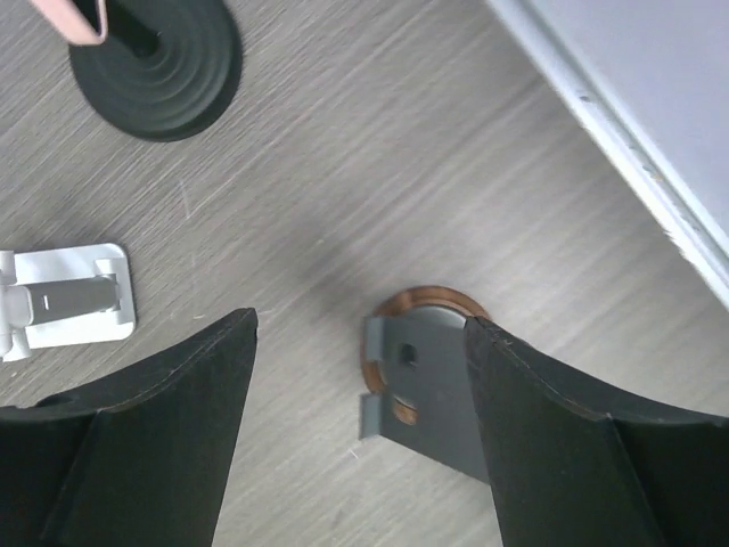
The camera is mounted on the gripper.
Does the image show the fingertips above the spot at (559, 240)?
no
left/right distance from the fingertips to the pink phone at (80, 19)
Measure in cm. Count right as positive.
-10.9
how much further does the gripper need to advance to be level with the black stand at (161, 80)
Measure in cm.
19.3
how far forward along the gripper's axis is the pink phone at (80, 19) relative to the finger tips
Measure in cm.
10.3
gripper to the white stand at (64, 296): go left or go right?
left
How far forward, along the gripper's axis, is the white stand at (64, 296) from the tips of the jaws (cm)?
6.3
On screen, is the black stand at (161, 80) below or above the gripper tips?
above
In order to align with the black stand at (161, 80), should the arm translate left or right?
left
